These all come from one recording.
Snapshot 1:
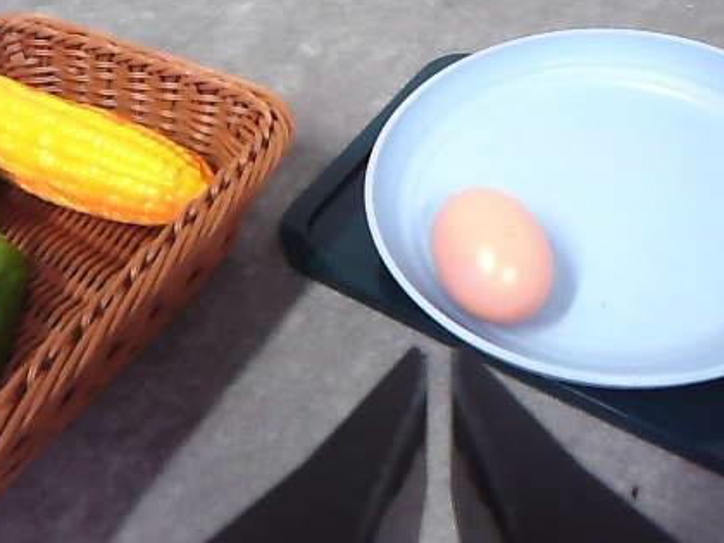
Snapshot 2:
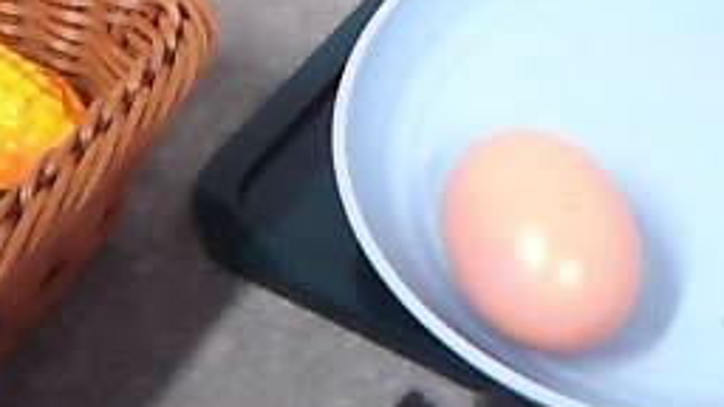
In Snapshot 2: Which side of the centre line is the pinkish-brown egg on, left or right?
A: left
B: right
B

